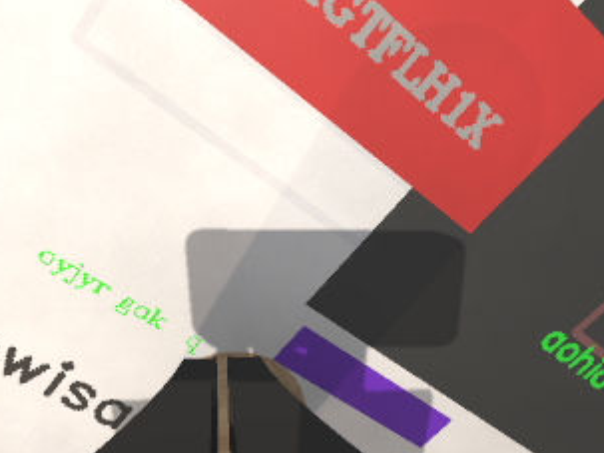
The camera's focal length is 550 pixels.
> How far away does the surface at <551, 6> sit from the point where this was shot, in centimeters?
About 15.0 cm.
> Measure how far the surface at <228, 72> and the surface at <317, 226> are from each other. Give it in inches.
About 2.0 in.
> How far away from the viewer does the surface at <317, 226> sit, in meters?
About 0.162 m.
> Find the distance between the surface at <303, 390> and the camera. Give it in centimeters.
About 18.6 cm.
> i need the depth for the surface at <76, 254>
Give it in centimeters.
About 15.0 cm.
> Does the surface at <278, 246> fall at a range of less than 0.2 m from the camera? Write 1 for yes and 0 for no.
1
